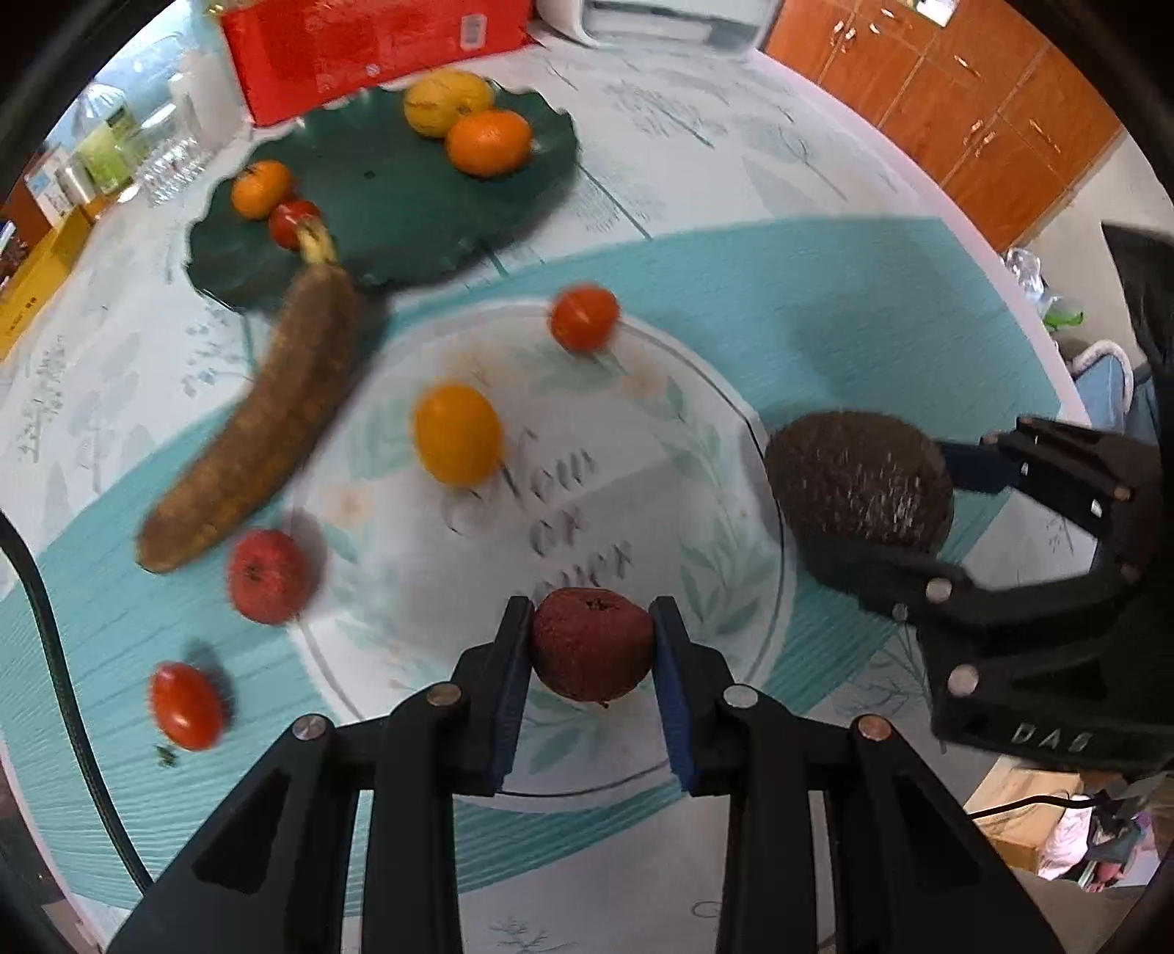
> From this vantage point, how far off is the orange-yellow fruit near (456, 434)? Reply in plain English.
In camera coordinates, the orange-yellow fruit near (456, 434) has a depth of 13.9 centimetres.
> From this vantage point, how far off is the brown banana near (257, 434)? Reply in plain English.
Measured from the camera, the brown banana near (257, 434) is 12.5 centimetres away.
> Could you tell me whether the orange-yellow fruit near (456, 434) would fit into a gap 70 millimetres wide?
yep
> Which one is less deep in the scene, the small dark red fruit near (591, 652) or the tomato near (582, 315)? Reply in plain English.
Looking at the small dark red fruit near (591, 652) and the tomato near (582, 315), the camera sits closer to the small dark red fruit.
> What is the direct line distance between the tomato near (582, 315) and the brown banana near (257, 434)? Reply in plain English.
The distance from the tomato near (582, 315) to the brown banana near (257, 434) is 12.8 centimetres.
